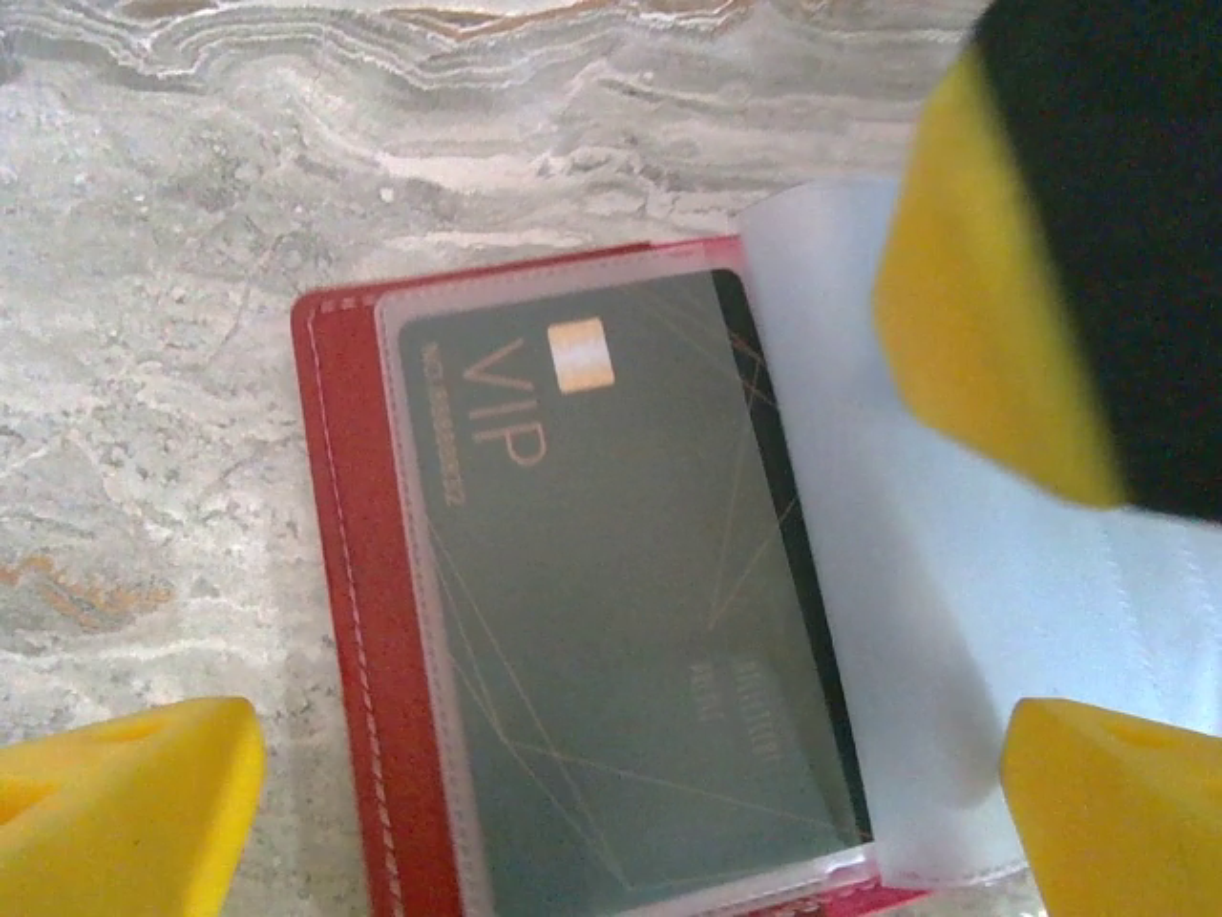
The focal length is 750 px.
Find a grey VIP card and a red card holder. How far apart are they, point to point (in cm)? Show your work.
Grey VIP card: at (659, 744), depth ≈ 10.3 cm
Red card holder: at (409, 835), depth ≈ 10.1 cm
Offset in the image plane ≈ 3.6 cm
Depth offset = 10.3 - 10.1 = 0.2 cm
Distance = sqrt(offset in the image plane^2 + depth offset^2) = sqrt(3.6^2 + 0.2^2) = 3.6 cm
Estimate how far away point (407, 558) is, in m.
0.11
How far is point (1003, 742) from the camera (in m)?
0.10
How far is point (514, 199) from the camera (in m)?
0.13
